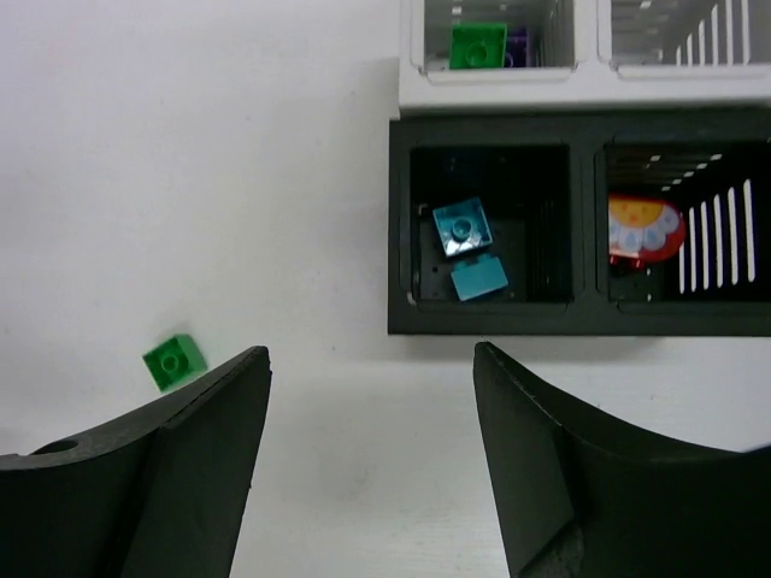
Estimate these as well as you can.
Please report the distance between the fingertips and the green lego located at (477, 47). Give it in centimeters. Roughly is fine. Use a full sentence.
Measured from the fingertips, the green lego located at (477, 47) is 21 cm away.

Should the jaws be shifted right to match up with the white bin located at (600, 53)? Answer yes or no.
Yes.

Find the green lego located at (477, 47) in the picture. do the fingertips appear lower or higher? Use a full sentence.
The fingertips are lower in the picture.

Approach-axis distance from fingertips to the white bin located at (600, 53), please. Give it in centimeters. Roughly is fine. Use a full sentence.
Along the gripper's pointing direction, the white bin located at (600, 53) lies ahead of the fingertips by 15 cm.

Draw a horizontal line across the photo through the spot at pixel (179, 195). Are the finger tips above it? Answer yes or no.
No.

